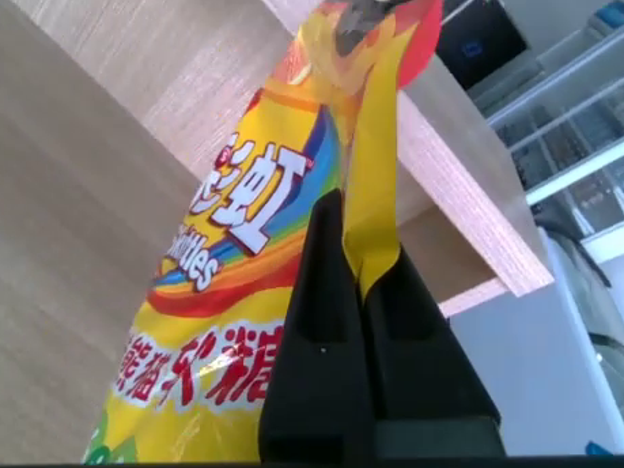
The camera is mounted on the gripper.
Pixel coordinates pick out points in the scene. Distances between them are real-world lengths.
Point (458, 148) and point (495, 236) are 5.9 cm apart.
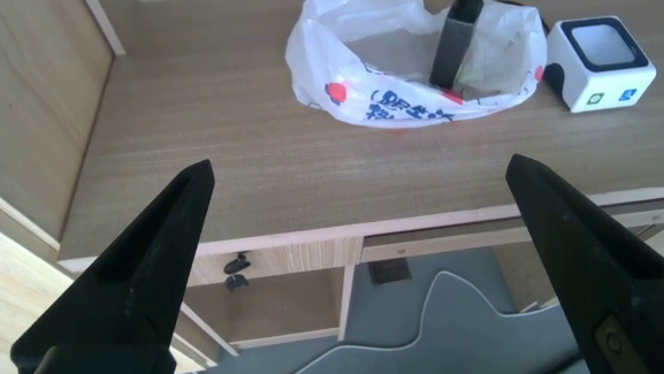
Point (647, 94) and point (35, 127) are 74.3 cm apart.
